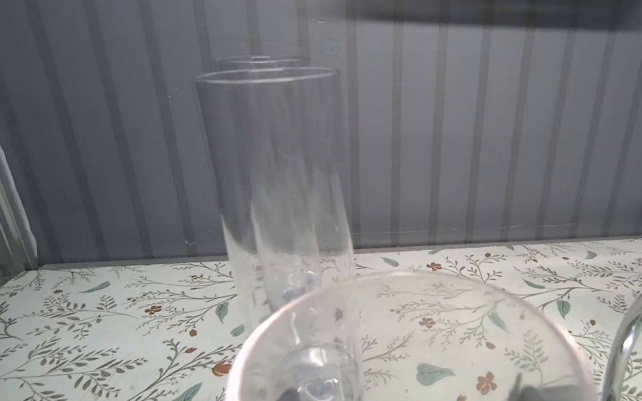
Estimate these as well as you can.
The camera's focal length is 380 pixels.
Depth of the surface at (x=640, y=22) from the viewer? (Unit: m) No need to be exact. 0.41 m
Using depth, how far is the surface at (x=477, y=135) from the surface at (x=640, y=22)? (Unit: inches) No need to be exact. 10 in
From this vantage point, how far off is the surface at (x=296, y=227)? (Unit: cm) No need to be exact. 13 cm
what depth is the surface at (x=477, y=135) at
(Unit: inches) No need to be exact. 19 in
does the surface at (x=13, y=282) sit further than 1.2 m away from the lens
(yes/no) No
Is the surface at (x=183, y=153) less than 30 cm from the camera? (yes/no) No
